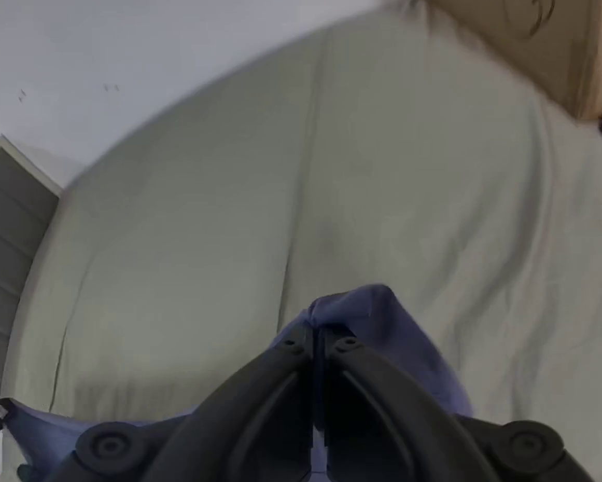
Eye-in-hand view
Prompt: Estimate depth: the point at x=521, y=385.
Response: The camera is 176 millimeters from the point at x=521, y=385.

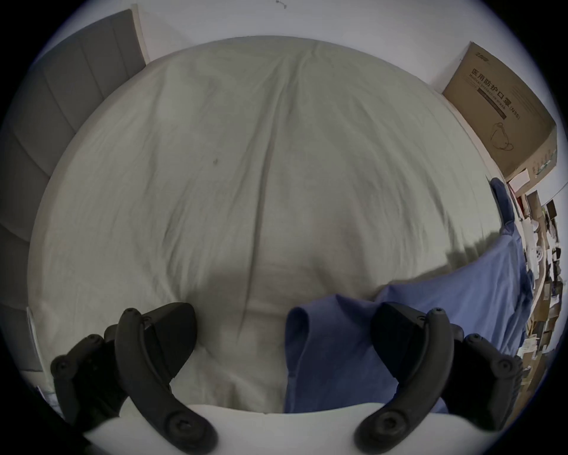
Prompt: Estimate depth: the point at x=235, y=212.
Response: The camera is 85 millimeters from the point at x=235, y=212.

